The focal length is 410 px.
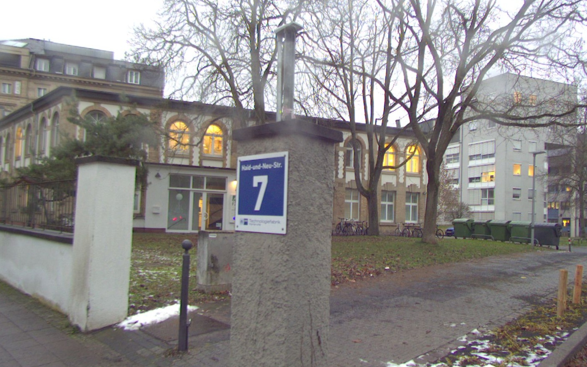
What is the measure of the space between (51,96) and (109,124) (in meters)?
9.30

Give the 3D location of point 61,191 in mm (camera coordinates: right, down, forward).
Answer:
(-3367, 119, 6047)

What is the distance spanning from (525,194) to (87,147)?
5259 centimetres

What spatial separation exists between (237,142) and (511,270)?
1942cm

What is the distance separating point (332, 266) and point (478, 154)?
54.1 metres

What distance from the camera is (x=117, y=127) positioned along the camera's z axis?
1810 cm

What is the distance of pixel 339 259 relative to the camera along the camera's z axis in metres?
11.3

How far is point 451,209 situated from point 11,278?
2119 inches

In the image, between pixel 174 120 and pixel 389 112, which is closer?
pixel 389 112

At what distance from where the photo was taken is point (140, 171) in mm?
4848

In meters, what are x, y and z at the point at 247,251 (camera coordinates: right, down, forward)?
(-1.44, 2.07, 13.00)

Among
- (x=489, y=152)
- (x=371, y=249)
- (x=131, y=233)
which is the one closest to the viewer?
(x=131, y=233)

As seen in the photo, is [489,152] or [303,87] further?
[489,152]

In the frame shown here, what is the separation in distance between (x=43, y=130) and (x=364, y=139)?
2158 cm

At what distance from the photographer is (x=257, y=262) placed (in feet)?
32.7

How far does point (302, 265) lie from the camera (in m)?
9.70

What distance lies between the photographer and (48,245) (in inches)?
229

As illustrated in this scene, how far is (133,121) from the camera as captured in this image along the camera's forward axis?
1906cm

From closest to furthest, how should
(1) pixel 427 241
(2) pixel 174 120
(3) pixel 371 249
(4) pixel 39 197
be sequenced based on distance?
(4) pixel 39 197, (3) pixel 371 249, (1) pixel 427 241, (2) pixel 174 120

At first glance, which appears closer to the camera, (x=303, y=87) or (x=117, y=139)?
(x=303, y=87)

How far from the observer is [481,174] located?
56.5 meters

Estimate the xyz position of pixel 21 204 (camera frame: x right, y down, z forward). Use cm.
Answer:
(-489, 36, 746)

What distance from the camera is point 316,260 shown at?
34.9ft
